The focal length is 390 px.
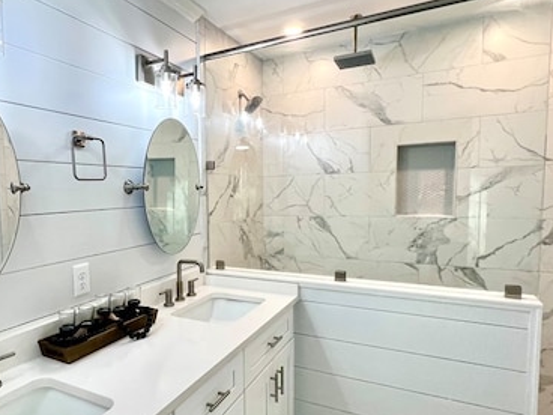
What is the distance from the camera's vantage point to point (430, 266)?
2442 millimetres

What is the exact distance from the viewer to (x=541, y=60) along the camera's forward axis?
2234 millimetres

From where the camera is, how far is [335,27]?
6.54ft

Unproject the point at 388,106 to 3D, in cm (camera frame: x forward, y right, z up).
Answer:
(267, 67, 63)

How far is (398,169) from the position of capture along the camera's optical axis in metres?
2.68

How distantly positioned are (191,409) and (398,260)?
1.83m

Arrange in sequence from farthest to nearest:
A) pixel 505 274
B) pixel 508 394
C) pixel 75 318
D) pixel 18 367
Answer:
pixel 505 274 → pixel 508 394 → pixel 75 318 → pixel 18 367

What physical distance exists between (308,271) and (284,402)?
0.80 m

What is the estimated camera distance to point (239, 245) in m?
2.52

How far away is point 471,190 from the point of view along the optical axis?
2.49 meters

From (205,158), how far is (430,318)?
137 cm

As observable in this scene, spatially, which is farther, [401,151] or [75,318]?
[401,151]

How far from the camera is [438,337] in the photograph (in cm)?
185

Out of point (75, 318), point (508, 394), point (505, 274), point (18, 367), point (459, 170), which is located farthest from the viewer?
point (459, 170)

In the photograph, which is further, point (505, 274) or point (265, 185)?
point (265, 185)

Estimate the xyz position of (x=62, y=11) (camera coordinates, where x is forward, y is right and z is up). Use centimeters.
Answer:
(129, -77, 70)

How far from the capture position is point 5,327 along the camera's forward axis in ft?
3.49

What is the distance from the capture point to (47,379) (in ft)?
3.33

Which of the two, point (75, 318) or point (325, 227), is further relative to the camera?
point (325, 227)

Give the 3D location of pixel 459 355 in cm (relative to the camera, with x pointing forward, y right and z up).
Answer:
(182, 75, -64)

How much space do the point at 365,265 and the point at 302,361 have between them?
839 mm

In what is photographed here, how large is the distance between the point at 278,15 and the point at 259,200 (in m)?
1.18

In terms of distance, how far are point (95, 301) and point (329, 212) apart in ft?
5.78
